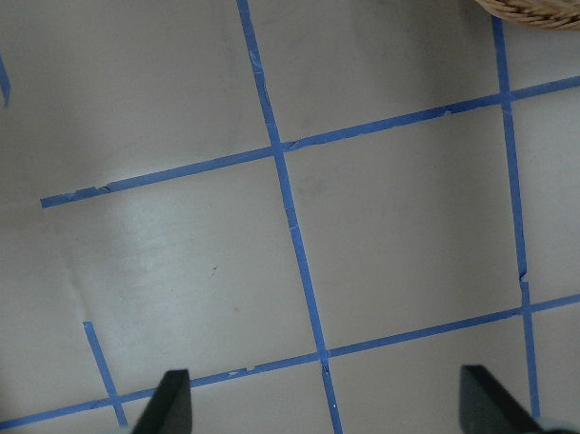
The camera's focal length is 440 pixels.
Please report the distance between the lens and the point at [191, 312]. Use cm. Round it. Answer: 49 cm.
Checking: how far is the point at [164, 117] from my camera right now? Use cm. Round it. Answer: 44 cm.
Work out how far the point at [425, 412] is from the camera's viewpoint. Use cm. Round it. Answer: 53 cm.
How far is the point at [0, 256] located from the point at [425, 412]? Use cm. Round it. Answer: 51 cm.
